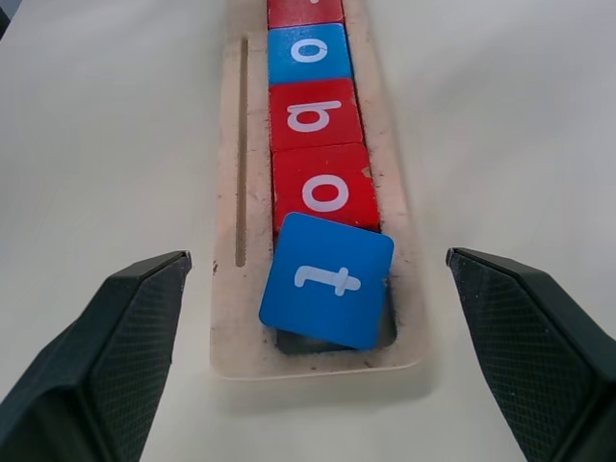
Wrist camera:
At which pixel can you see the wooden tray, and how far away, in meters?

(232,319), 0.112 meters

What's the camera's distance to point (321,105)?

0.137 meters

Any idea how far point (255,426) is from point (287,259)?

0.051 meters

